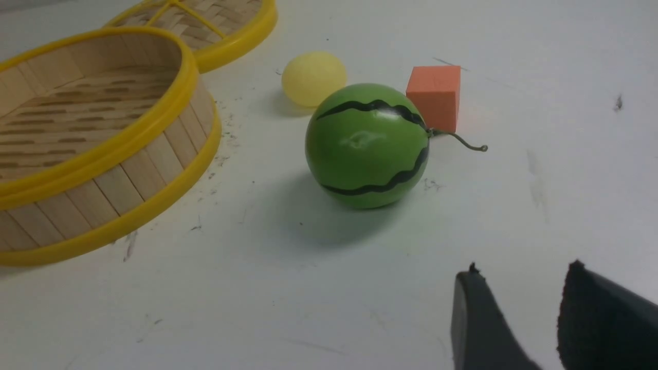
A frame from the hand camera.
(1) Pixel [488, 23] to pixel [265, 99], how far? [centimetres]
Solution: About 22.8 centimetres.
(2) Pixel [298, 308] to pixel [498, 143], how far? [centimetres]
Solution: About 18.1 centimetres.
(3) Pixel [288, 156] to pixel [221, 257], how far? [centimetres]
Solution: About 10.0 centimetres.
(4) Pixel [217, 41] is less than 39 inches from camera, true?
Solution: Yes.
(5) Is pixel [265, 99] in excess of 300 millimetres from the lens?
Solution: Yes.
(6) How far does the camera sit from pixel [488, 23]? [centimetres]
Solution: I'd estimate 45.4 centimetres.
